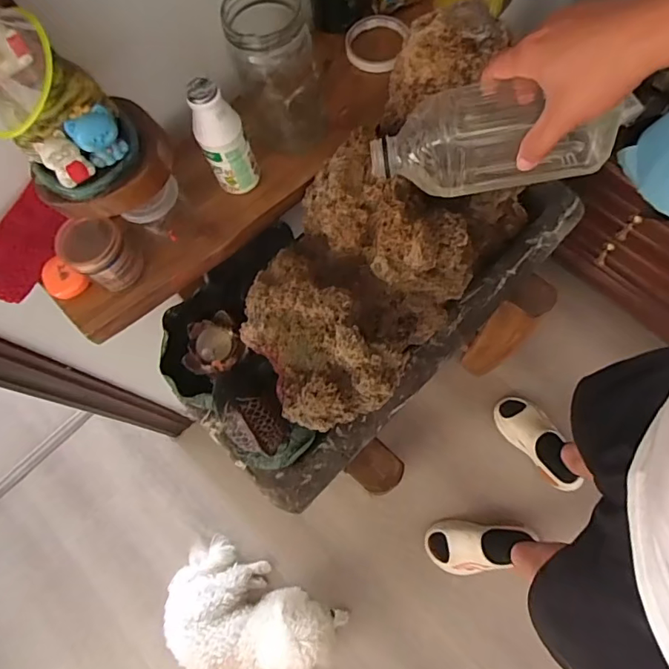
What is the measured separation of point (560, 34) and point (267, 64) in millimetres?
267

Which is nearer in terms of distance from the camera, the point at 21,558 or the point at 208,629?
the point at 208,629

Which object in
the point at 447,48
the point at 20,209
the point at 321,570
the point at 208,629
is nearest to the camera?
the point at 447,48

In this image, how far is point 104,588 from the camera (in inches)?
50.90

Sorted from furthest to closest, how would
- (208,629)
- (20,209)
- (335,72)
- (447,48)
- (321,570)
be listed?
(321,570), (208,629), (335,72), (20,209), (447,48)

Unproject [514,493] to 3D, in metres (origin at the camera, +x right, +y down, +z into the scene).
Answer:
(0.473, 0.417, 1.254)

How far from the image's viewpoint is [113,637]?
1237 mm

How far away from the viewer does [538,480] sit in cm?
125.5

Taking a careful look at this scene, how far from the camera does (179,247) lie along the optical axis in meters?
0.56

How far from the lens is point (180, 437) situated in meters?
1.32

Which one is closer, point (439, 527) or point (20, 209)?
point (20, 209)

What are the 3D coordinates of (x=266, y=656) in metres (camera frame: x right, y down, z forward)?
(-0.147, 0.700, 1.057)

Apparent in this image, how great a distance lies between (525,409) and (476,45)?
993mm

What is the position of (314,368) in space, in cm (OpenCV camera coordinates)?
(-2.4, 4.0, 56.6)

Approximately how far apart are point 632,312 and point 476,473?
585 millimetres

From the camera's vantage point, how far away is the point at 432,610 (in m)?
1.18

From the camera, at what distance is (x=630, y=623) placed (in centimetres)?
44.7

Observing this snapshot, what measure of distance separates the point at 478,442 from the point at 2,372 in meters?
1.10

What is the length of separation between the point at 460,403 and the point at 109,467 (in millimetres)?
1005

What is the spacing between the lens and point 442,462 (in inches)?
51.20

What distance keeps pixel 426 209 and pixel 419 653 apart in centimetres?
109.3

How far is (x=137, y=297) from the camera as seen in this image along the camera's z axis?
1.824ft

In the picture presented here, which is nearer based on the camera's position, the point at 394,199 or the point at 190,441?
the point at 394,199
